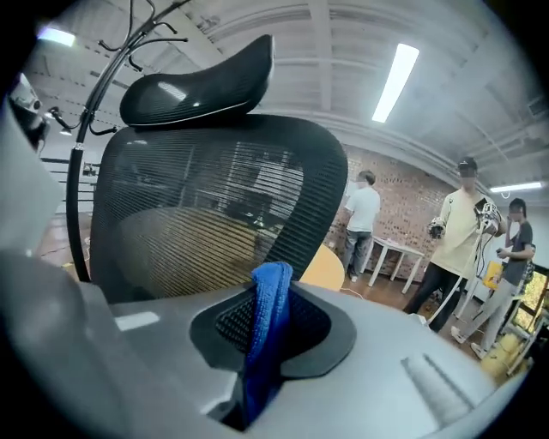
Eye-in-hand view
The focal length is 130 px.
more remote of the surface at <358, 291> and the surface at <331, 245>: the surface at <331, 245>
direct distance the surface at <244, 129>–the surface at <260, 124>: 0.02 m
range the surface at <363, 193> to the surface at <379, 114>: 1.12 m
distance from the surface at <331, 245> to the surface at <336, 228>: 0.36 m
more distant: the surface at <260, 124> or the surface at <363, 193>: the surface at <363, 193>
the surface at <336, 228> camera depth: 2.42 m
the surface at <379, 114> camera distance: 1.15 m
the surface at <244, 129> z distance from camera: 0.14 m
